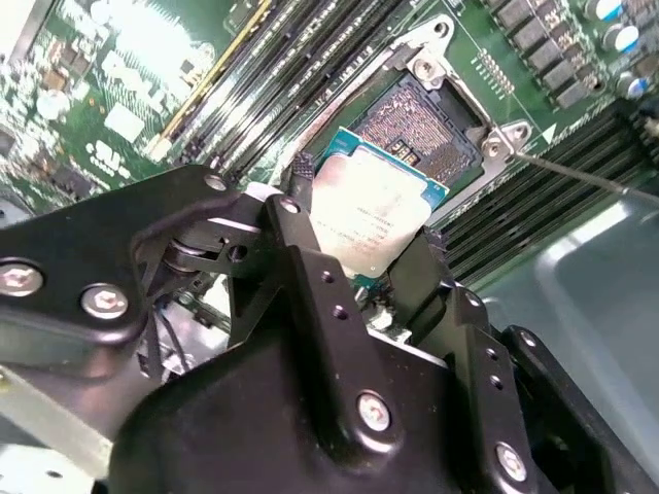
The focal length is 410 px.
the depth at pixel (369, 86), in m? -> 0.161
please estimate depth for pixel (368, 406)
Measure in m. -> 0.062
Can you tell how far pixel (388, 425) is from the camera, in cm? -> 6.1
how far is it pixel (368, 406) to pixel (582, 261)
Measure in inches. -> 6.8
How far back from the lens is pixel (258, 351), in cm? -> 7.0
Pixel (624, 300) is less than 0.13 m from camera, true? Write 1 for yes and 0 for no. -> 0
